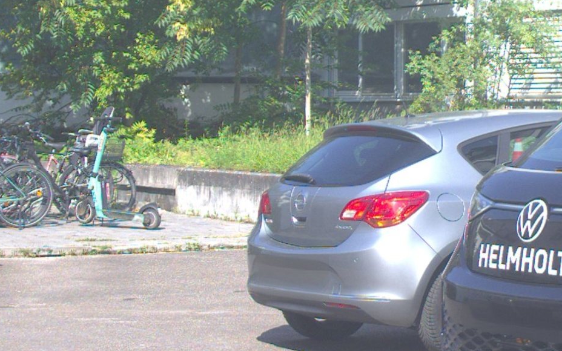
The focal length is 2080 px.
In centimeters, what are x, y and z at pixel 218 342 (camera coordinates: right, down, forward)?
(-41, 108, 1358)

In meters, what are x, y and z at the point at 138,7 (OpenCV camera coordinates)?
(-1.90, -2.22, 27.69)

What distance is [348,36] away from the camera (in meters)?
30.5

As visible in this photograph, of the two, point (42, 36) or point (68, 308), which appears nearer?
point (68, 308)

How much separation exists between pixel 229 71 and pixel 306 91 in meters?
1.25

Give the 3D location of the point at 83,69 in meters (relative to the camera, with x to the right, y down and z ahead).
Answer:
(-2.82, -1.51, 29.74)

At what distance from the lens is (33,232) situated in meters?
22.7

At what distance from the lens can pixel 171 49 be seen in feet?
92.0

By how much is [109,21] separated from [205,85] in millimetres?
4923

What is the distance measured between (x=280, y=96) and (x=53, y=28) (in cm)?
613

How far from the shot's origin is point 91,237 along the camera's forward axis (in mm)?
21760

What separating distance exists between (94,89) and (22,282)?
1094 cm

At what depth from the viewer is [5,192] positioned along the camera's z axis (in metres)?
22.9

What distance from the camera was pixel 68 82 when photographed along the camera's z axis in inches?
1172

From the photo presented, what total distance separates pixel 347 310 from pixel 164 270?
24.0ft

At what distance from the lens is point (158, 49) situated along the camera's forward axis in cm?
2821

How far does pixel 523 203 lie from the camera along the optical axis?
394 inches

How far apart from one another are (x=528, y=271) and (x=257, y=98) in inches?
842

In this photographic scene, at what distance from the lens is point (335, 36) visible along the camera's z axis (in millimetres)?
30623
